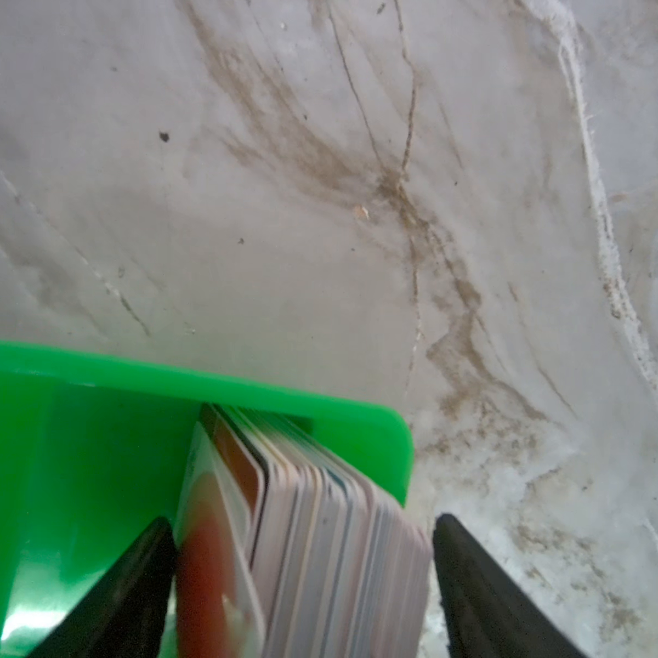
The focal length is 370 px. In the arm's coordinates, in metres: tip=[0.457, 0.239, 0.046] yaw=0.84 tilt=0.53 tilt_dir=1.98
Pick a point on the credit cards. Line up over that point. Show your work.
Credit cards: pixel (335, 542)
Where the gripper would land: (302, 536)
Offset right in the picture ≈ -0.002 m
Offset up in the picture ≈ 0.016 m
Picture right, in the arm's axes = (cos(yaw), sin(yaw)) = (cos(0.84), sin(0.84)) = (0.667, 0.745)
Picture up, in the arm's axes = (-sin(yaw), cos(yaw)) = (-0.745, 0.667)
Move = offset right × picture right + offset up × picture up = -0.002 × (0.667, 0.745) + 0.016 × (-0.745, 0.667) = (-0.013, 0.009) m
Target = tip + move = (0.457, 0.239) + (-0.013, 0.009) = (0.444, 0.248) m
Length of the move = √((-0.013)² + 0.009²) = 0.016 m
Lined up before moving (within 0.02 m)? 0.016 < 0.02, so yes
